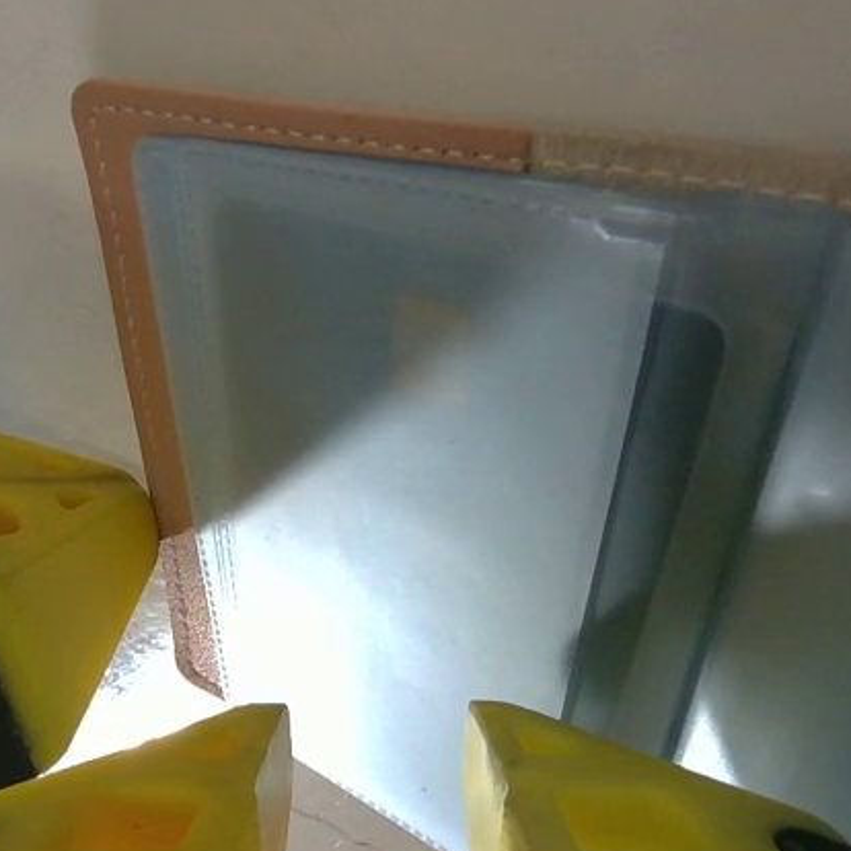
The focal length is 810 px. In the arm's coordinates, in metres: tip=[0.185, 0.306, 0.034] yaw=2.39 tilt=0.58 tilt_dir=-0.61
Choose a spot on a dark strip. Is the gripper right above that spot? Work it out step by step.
Dark strip: pixel (664, 477)
Spot straight below the gripper: (444, 662)
Offset right in the picture ≈ 0.022 m
Offset up in the picture ≈ 0.035 m
Picture right, in the arm's axes = (cos(yaw), sin(yaw)) = (cos(2.39), sin(2.39)) = (-0.731, 0.683)
Picture up, in the arm's axes = (-sin(yaw), cos(yaw)) = (-0.683, -0.731)
Move = offset right · picture right + offset up · picture up = 0.022 · (-0.731, 0.683) + 0.035 · (-0.683, -0.731) = (-0.040, -0.011) m
New position = tip + move = (0.185, 0.306) + (-0.040, -0.011) = (0.145, 0.295) m
Length of the move = √((-0.040)² + (-0.011)²) = 0.041 m
Lined up (within 0.02 m)? 0.041 ≥ 0.02, so no
